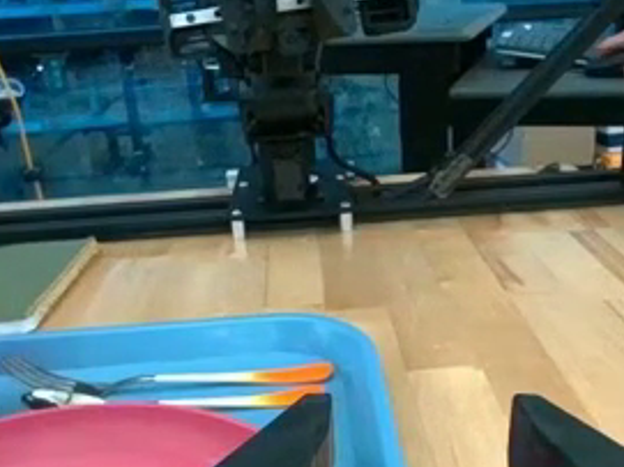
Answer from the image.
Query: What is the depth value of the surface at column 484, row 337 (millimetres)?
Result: 510 mm.
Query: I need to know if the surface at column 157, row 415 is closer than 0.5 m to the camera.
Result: Yes.
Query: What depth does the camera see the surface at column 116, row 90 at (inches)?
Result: 135.1 in.
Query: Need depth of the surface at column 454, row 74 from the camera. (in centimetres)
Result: 124.5 cm.
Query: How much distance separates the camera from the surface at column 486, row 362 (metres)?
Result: 0.478 m.
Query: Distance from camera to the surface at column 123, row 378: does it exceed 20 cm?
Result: Yes.
